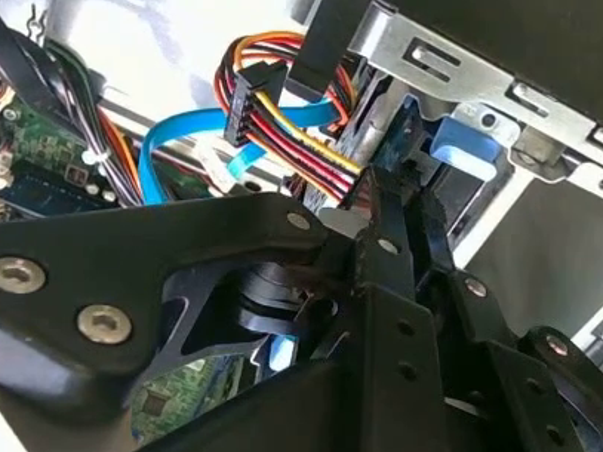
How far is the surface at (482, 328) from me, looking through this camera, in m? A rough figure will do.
about 0.11 m
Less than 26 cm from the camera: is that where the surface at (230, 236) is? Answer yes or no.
yes
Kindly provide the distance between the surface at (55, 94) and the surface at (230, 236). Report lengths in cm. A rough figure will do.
about 16 cm
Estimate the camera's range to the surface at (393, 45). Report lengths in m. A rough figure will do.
about 0.12 m
